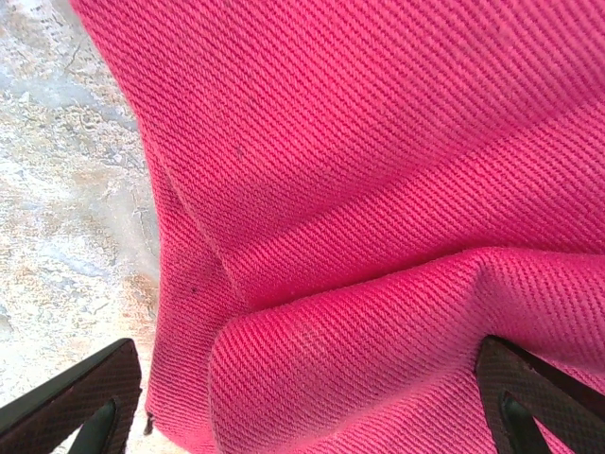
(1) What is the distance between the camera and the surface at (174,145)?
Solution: About 82 mm from the camera.
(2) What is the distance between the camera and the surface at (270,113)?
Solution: About 79 mm from the camera.
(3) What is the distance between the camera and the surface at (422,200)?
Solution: About 88 mm from the camera.
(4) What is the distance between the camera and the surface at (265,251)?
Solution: About 93 mm from the camera.
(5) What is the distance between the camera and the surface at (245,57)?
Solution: About 75 mm from the camera.
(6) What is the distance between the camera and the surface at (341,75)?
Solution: About 76 mm from the camera.
